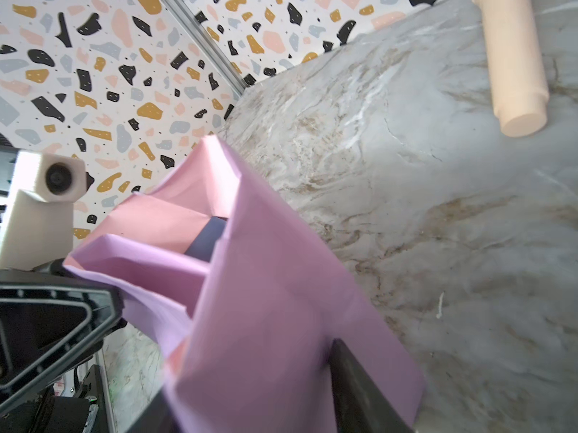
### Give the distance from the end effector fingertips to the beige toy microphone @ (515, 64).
28.4 cm.

